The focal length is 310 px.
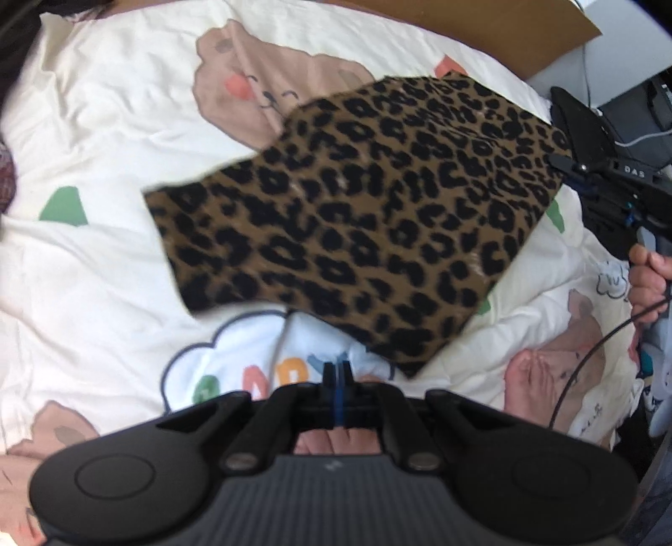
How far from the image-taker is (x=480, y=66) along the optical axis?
0.28 metres

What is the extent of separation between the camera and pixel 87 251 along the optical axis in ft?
0.47

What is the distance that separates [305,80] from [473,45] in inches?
12.66

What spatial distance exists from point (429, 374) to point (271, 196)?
14.9 centimetres

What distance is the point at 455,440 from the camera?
0.07 metres

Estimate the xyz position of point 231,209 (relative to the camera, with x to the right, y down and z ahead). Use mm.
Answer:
(-61, -48, 173)

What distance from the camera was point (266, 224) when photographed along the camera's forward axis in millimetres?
177

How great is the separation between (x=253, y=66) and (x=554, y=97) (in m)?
0.41

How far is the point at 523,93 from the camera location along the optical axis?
1.009 ft

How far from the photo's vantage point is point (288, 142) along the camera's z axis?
189 mm

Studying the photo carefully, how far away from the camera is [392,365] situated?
0.588 feet

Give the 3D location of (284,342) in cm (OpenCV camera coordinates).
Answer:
(-2.7, 2.8, 16.7)

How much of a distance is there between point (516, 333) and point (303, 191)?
19.2 cm

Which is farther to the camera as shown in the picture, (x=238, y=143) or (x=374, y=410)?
(x=238, y=143)

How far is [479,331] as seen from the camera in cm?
20.5

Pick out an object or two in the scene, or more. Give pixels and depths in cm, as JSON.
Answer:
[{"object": "tan-and-black leopard-print knit garment", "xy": [357, 223], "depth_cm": 18.9}]

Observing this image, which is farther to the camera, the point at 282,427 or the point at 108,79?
the point at 108,79

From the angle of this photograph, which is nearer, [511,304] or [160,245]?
[160,245]
